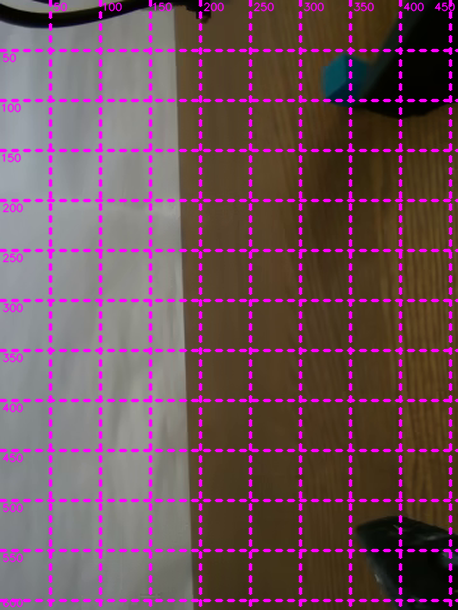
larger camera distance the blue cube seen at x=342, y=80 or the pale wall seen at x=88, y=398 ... The pale wall.
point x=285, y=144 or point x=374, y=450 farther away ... Point x=285, y=144.
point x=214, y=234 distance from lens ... 57.0 centimetres.
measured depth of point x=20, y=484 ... 50.1 centimetres.
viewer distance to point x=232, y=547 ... 49.5 centimetres.
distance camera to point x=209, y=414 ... 56.2 centimetres.
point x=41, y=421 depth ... 52.7 centimetres.
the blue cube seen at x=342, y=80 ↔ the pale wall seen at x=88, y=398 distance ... 47.6 centimetres.
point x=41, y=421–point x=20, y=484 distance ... 7.9 centimetres.
